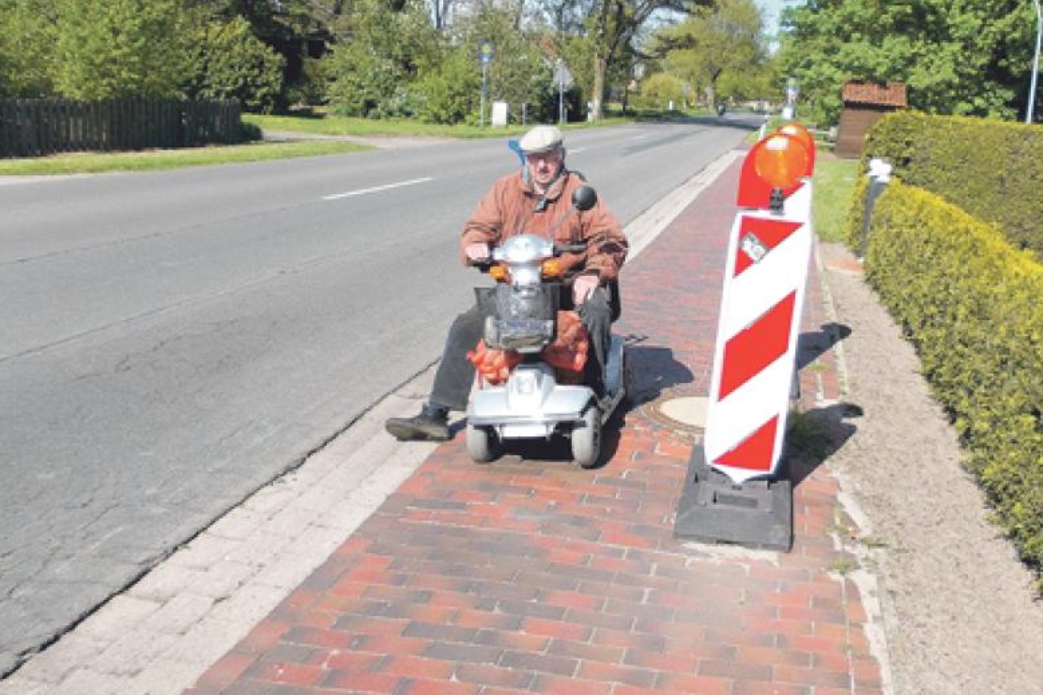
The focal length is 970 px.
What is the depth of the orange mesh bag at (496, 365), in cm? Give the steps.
Opposite edges: (468, 352), (514, 367)
Real size ~ 24.9 cm
Size in pixels = sqrt((514 - 468)**2 + (367 - 352)**2) = 48 px
Distance from the camera = focal length * real size / size in pixels = 970 * 24.9 / 48 = 503.2 cm
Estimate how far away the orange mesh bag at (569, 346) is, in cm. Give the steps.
Opposite edges: (578, 313), (561, 380)
Real size ~ 35.9 cm
Size in pixels = sqrt((578 - 561)**2 + (380 - 313)**2) = 69 px
Distance from the camera = focal length * real size / size in pixels = 970 * 35.9 / 69 = 504.7 cm
